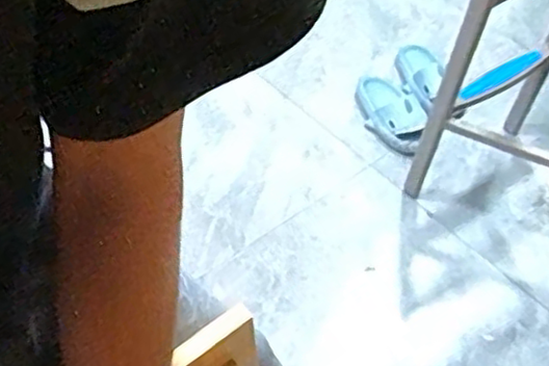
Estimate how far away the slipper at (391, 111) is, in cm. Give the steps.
Edges: (354, 94), (421, 132)
Actual size across the view ~ 18.4 cm
Size in pixels = sqrt((421 - 354)**2 + (132 - 94)**2) = 77 px
Focal length ~ 690 px
Distance = focal length * actual size / size in pixels = 690 * 18.4 / 77 = 164.9 cm
